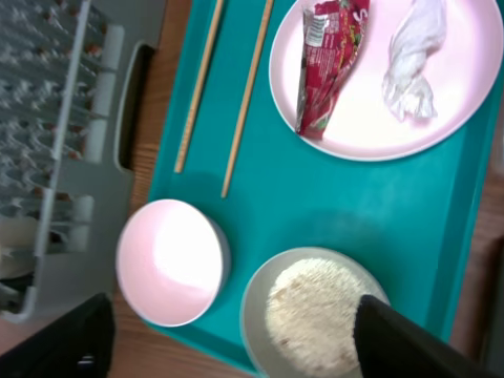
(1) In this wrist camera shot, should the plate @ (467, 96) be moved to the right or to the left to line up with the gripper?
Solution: Left
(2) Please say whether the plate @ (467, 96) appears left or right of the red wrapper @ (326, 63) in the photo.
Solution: Right
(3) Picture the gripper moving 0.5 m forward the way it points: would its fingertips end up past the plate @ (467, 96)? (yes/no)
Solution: Yes
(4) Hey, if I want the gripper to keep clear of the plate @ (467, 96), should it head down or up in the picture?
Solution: Down
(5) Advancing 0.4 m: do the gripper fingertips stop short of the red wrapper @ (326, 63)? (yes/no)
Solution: No
